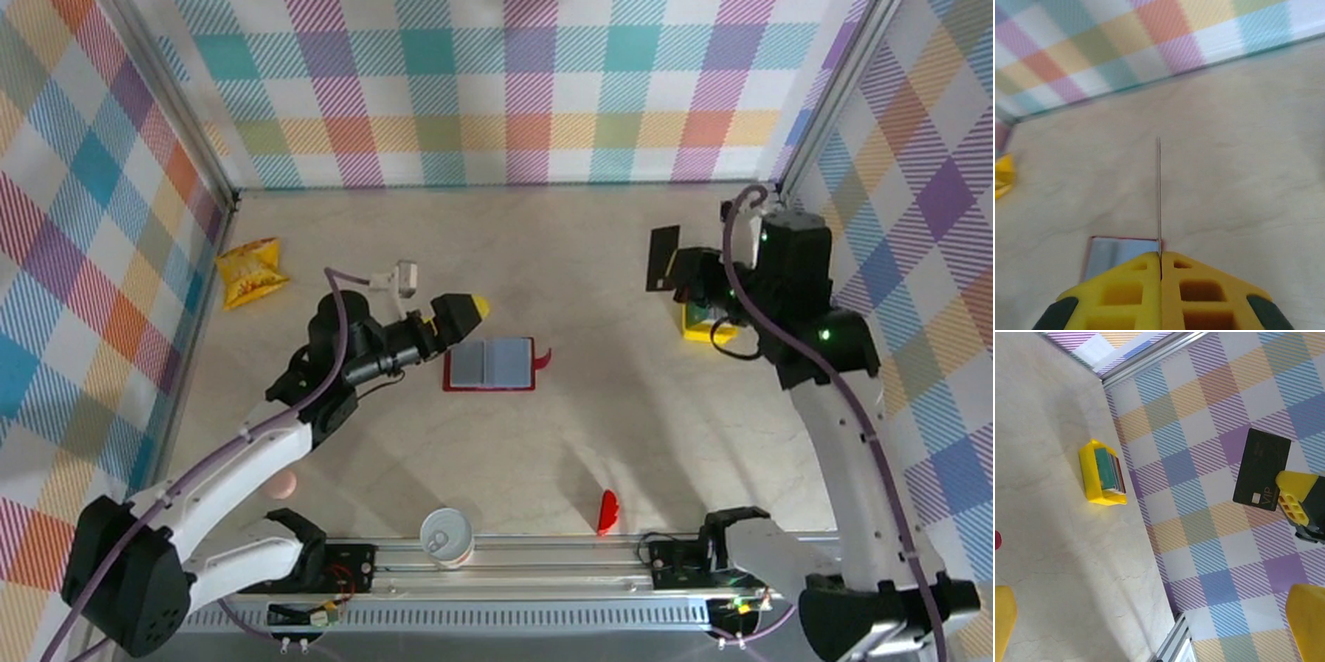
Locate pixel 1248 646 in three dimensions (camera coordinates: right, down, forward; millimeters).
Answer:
(235, 396, 721)

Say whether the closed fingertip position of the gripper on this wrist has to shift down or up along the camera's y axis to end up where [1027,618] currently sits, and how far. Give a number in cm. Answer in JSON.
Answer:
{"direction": "down", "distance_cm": 11.4}

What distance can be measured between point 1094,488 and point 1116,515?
0.372 ft

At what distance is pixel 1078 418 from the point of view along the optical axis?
588 millimetres

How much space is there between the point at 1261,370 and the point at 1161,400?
10.88 inches

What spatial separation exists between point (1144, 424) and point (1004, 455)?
50.7cm

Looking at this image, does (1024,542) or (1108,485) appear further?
(1108,485)

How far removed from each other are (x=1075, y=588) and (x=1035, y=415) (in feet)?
0.99

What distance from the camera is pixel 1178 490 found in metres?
0.78

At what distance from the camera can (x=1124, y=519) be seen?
0.63m

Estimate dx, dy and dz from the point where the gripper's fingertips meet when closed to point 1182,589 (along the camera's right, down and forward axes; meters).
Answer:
(0.067, 0.231, 0.688)

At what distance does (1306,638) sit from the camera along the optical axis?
85 millimetres

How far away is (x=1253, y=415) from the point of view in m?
0.71

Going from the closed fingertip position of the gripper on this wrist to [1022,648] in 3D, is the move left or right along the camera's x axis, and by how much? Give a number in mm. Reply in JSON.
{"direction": "left", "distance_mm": 157}

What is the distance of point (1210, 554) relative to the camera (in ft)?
2.48

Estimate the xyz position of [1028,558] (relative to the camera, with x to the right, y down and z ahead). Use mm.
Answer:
(-176, 83, 353)

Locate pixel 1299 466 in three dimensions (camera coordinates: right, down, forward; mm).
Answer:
(345, -75, 678)

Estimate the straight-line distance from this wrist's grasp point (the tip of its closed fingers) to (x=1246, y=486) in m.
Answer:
0.24

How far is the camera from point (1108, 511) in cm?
57.9

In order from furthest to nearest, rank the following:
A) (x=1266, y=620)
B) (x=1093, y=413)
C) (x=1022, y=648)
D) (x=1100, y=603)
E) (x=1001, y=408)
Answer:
(x=1266, y=620)
(x=1093, y=413)
(x=1100, y=603)
(x=1001, y=408)
(x=1022, y=648)

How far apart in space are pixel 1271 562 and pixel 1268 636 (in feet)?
0.64

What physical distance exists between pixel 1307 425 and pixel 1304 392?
8.2 cm

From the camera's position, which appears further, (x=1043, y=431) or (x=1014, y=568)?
(x=1043, y=431)

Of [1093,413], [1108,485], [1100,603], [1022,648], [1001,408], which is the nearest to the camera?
[1022,648]

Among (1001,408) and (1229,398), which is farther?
(1229,398)

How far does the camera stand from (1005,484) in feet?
1.17

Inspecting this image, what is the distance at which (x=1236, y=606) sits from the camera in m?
0.73
